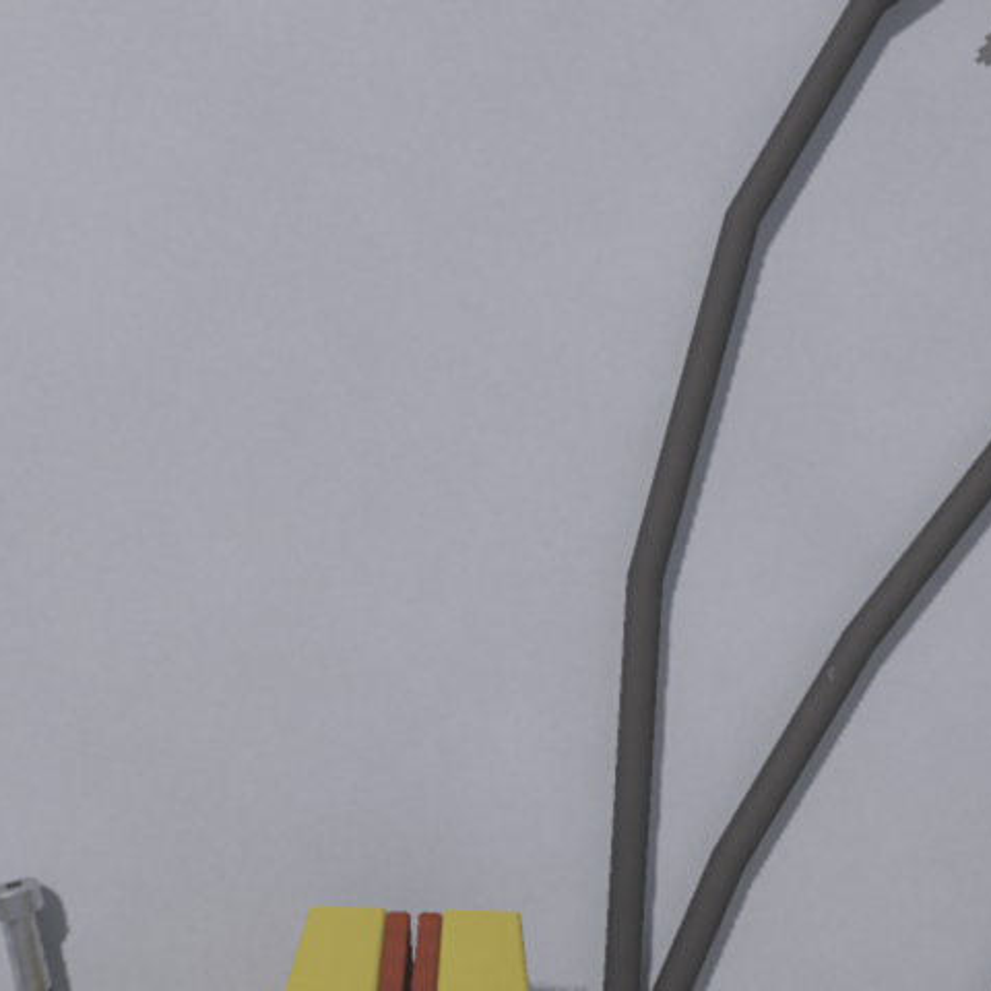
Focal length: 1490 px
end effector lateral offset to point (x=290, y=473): left 1.3 centimetres
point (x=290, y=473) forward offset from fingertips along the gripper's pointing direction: 3.0 centimetres
